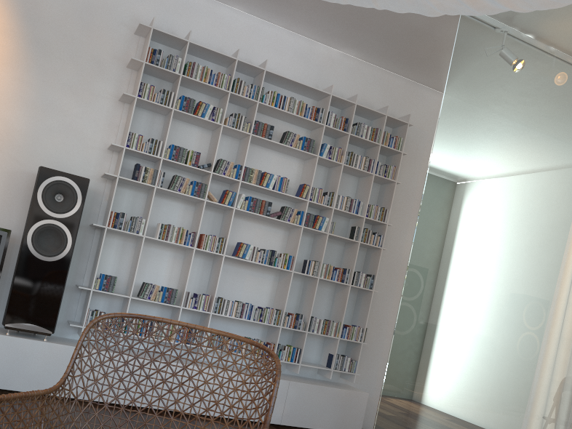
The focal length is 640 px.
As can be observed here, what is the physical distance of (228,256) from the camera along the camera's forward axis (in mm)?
4352

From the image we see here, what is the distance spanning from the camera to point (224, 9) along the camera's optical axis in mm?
4661

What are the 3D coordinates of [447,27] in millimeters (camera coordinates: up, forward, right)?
(1189, 4222, 1039)

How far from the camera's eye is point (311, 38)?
488cm

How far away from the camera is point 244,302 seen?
4615 millimetres

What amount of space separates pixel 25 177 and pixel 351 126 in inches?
87.9

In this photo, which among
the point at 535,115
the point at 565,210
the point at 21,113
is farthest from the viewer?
the point at 21,113

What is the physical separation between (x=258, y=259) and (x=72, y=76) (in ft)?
5.49

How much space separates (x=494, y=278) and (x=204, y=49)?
2913 mm

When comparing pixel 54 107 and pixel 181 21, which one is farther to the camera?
pixel 181 21

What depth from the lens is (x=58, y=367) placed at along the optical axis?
3796mm

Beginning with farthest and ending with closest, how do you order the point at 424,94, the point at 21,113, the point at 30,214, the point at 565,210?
the point at 424,94, the point at 21,113, the point at 30,214, the point at 565,210

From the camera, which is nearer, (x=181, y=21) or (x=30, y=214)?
(x=30, y=214)

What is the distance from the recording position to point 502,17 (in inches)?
95.5

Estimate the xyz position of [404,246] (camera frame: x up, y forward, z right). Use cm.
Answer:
(-26, 514, 95)

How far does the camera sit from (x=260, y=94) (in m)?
4.49

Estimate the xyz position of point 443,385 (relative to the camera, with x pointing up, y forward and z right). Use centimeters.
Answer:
(-59, 216, 54)

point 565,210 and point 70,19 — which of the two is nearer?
point 565,210

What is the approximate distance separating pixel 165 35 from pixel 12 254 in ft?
5.56

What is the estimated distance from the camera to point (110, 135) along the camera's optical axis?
433 centimetres

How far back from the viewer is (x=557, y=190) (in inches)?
75.6

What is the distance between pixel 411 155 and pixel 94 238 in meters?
2.53

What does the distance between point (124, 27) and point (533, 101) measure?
10.00 ft
